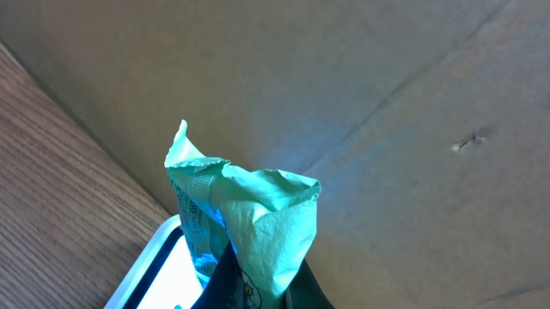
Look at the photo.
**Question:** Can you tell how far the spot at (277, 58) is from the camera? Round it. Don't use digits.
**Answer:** seven inches

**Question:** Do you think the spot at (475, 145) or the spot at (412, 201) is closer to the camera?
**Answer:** the spot at (475, 145)

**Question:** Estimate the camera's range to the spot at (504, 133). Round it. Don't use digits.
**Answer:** five inches

